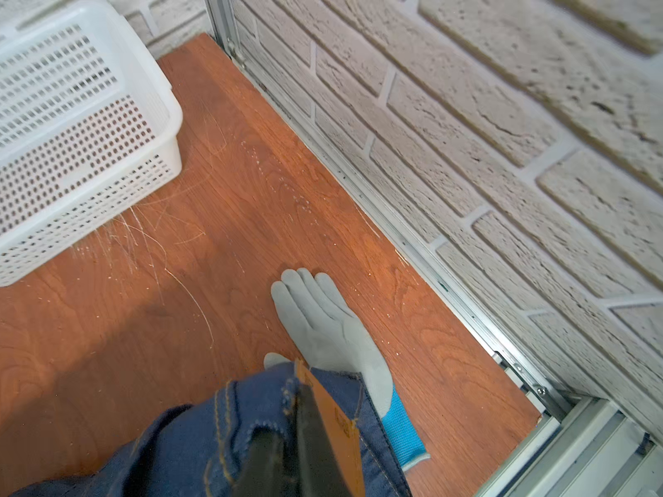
Query: Can you tell me which is farther away, the spot at (603, 414) or the spot at (603, 54)?
Result: the spot at (603, 414)
Query: What depth does the camera see the spot at (65, 62) at?
Result: about 34.1 centimeters
Query: How far from the camera would you say the spot at (377, 119) is?
Result: about 33.8 centimeters
